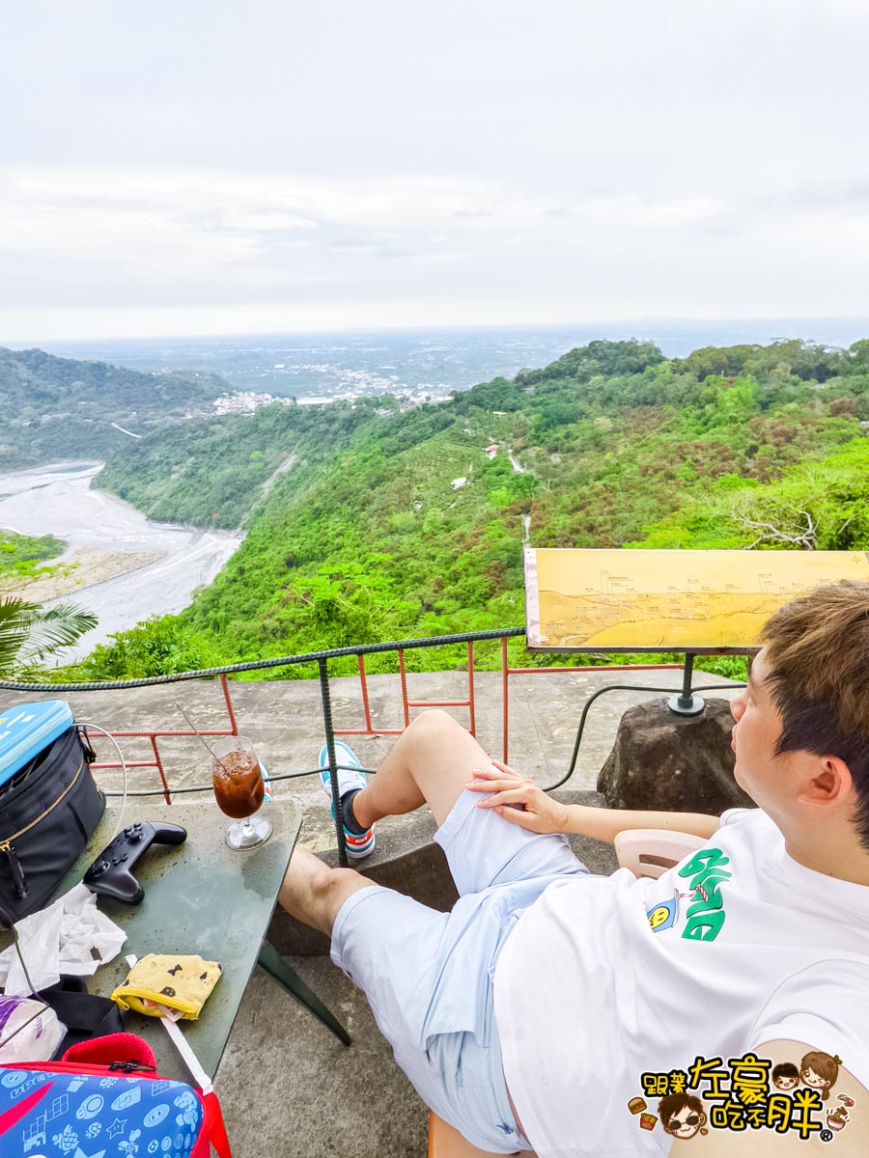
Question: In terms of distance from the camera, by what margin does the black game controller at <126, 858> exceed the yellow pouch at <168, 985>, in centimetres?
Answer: 13.3 cm.

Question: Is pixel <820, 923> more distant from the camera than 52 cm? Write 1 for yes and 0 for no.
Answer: 1

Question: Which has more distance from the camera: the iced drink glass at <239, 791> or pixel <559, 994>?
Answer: The iced drink glass at <239, 791>.

